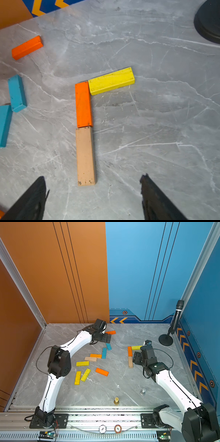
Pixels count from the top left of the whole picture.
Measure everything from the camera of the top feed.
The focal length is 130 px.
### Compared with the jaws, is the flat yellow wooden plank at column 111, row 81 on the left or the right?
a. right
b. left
a

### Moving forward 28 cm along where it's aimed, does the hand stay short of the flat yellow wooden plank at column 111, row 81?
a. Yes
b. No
b

